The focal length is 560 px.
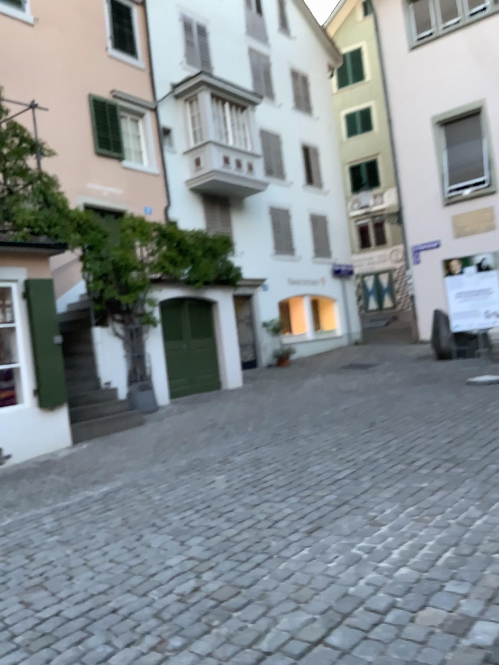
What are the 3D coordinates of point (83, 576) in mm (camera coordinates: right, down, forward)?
(-982, 1495, 3324)

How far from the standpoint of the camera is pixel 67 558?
3.64 meters

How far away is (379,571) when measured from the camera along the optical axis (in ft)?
9.62

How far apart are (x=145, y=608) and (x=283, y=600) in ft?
2.31

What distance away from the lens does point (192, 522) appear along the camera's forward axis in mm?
3982

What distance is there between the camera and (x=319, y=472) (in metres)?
4.88

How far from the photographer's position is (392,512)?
3770 mm

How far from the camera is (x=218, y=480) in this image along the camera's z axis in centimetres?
494

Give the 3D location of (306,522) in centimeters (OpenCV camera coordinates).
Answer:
(39, 132, 374)

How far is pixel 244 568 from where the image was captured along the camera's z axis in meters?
3.14

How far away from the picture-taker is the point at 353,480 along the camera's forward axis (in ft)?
14.9

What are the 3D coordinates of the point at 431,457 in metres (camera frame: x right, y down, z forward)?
(1.59, 1.14, 4.85)

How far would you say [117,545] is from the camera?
374cm

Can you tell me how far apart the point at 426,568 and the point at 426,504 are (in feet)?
3.23
